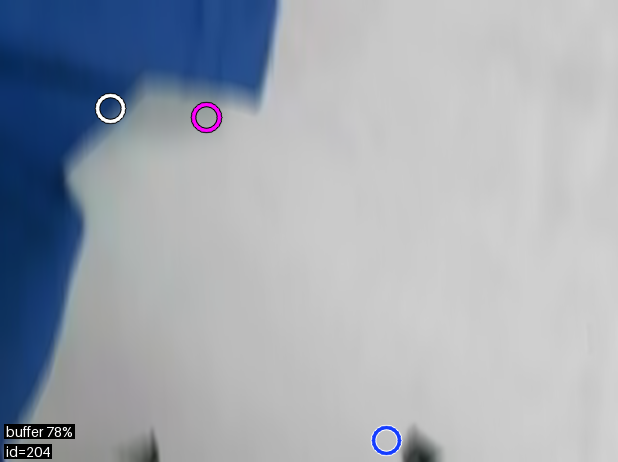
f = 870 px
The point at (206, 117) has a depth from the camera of 21.8 cm.
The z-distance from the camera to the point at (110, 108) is 19.8 cm.
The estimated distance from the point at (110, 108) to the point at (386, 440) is 10.8 cm.
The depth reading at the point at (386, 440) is 22.5 cm.
